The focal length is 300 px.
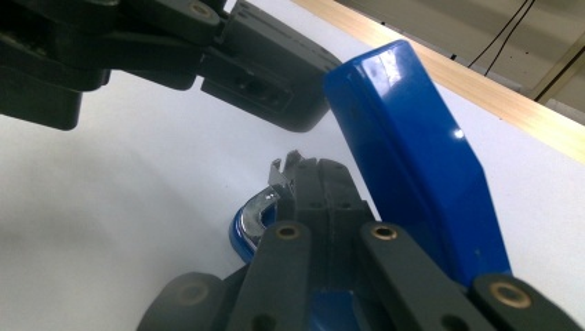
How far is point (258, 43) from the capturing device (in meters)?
0.075

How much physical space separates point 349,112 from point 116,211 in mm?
124

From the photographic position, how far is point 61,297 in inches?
4.65

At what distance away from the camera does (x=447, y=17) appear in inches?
44.47

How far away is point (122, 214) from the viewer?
144mm

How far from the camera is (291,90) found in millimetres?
84

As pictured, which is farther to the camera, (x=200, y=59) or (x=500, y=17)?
(x=500, y=17)

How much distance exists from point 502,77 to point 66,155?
1399 mm

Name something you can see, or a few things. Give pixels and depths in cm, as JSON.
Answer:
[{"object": "stapler", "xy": [414, 166], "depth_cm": 7.0}]

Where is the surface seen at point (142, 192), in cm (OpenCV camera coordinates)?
(-7.6, 1.4, 15.3)

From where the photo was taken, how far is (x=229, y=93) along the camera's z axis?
8.3 cm

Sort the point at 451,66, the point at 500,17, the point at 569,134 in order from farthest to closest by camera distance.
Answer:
1. the point at 500,17
2. the point at 451,66
3. the point at 569,134

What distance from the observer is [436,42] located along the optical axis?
3.942ft

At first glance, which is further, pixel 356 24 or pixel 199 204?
pixel 356 24

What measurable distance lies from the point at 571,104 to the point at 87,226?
1.444 m

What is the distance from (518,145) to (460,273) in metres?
0.191

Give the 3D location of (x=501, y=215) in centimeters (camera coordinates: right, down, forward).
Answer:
(12.0, 2.9, 17.0)

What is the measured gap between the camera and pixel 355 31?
1.124 feet
